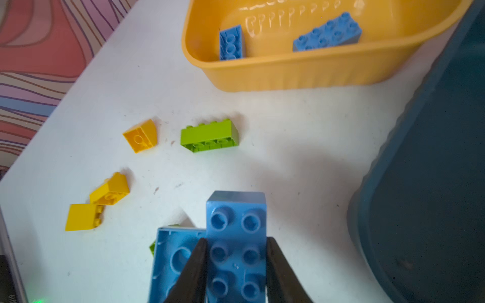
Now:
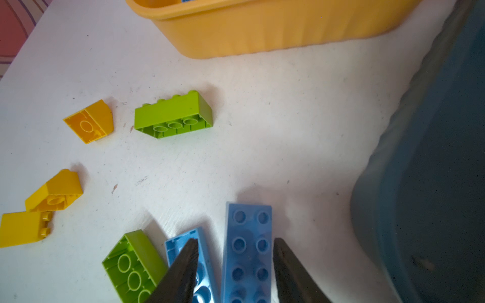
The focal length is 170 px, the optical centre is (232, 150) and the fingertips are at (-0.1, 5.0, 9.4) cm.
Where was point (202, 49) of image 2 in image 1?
[234, 87]
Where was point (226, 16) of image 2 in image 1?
[256, 69]
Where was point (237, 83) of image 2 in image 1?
[259, 113]
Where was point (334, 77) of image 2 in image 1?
[337, 113]
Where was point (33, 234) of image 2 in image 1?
[90, 222]
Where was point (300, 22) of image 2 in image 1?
[311, 74]
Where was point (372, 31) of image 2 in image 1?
[368, 80]
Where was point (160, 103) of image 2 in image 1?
[201, 127]
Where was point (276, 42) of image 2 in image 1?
[292, 84]
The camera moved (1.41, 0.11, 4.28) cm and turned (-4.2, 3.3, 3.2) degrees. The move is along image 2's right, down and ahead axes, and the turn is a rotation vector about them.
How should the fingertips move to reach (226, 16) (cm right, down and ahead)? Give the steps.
Match in image 1: (256, 69)
Lens distortion: small
With the camera's turn undone = (256, 69) rotated by (4.2, -3.3, -3.2) degrees = (242, 53)
Disparity in y = 53 - 16 = 37 px
Pixels from centre = 53 - 150 = -97 px
Depth = (focal length * move down - pixels from centre * move ahead) / disparity = (170 * 0.11 - (-97) * 4.28) / 37 = (18.7 - (-415.16)) / 37 = 433.86 / 37 = 11.7 cm
Right of the camera ~ -0.4 cm
Down from the camera ~ -8.7 cm
Offset = (right, down, depth) - fingertips = (-0.4, -8.7, 11.7) - (-0.1, 5.0, 9.4) = (-0.3, -13.7, 2.3) cm
Would closing now pinch that exact spot? no
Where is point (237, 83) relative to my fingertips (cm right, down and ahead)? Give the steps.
Match in image 1: (259, 113)
Lens distortion: small, but non-square pixels can throw off triangulation
Estimated depth ~ 16.9 cm
Right of the camera ~ 0.5 cm
Down from the camera ~ -6.2 cm
Offset = (right, down, depth) - fingertips = (0.5, -6.2, 16.9) - (-0.1, 5.0, 9.4) = (0.6, -11.2, 7.5) cm
Would closing now pinch that exact spot? no
